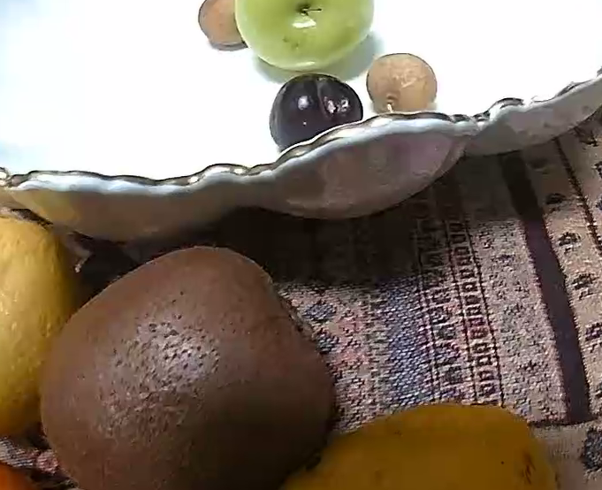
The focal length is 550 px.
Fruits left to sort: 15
- Could you estimate how far the dark plum near (315, 108) is from the camera? Use millimeters.
- Approx. 153mm
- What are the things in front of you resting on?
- A patterned woven cloth
- How far from the camera would you say the brown kiwi-like fruit near (181, 384) is? Use millimeters.
- Approx. 95mm
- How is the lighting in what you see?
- The inside of the white dish is very bright, while the cloth just below its rim is in shadow.
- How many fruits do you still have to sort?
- I still have 15 fruits to sort.
- Quick check: how far is the spot at (432, 353) from the brown kiwi-like fruit near (181, 384)? Use millimeters.
- Approx. 69mm
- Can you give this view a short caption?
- Fruit in and around a dish
- How much further from the camera does the white scalloped bowl near (75, 35) appear to be than the green apple near (303, 4)? Use millimeters.
- Approx. 61mm
